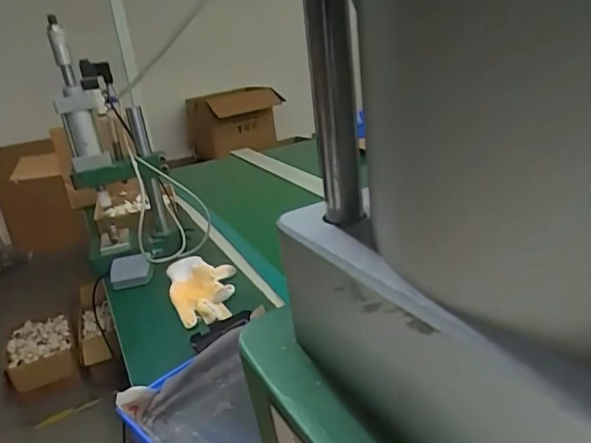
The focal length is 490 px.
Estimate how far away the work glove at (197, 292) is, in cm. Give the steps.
Edge pixels: (190, 256), (190, 329)
Actual size ≈ 13.0 cm
Size in pixels = 329 - 256 = 73 px
Depth = focal length × actual size / size in pixels = 490 × 13.0 / 73 = 87.3 cm
